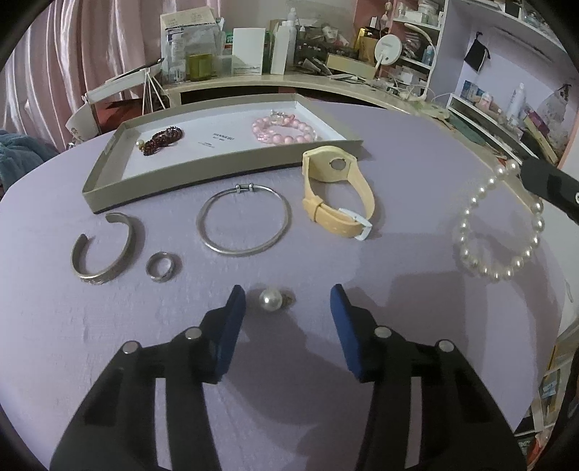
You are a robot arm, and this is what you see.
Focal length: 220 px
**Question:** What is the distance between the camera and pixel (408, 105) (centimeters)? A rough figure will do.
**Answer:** 61

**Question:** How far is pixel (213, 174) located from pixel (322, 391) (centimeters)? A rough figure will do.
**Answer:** 19

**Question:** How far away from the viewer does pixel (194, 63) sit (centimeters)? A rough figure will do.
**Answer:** 49

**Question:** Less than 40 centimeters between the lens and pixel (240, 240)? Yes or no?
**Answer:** yes

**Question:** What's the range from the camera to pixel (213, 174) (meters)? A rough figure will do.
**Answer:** 0.19

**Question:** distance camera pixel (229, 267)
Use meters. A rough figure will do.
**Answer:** 0.14

